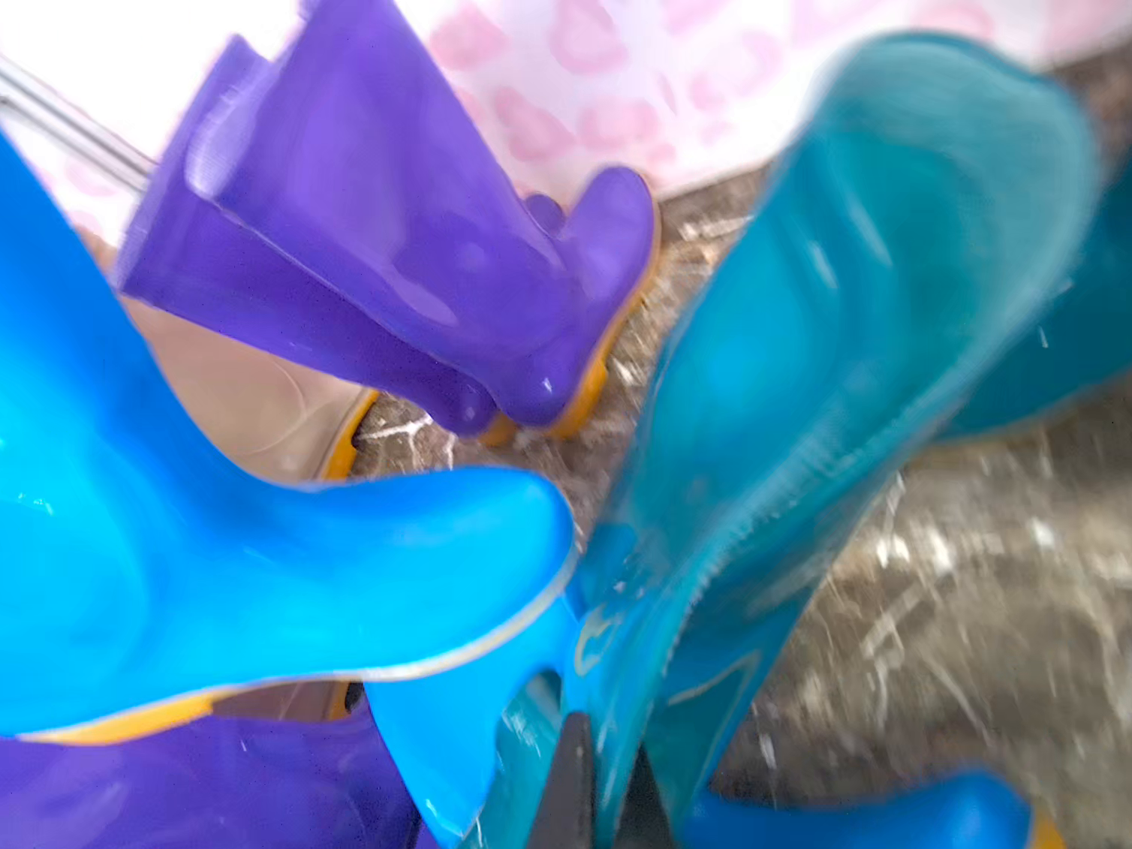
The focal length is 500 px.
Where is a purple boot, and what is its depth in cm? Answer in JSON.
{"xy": [344, 158], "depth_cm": 23.8}
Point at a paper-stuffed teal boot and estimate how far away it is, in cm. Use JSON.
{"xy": [104, 576], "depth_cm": 14.0}
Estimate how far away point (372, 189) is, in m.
0.251
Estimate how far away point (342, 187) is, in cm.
23.6
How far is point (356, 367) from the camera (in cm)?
33.4
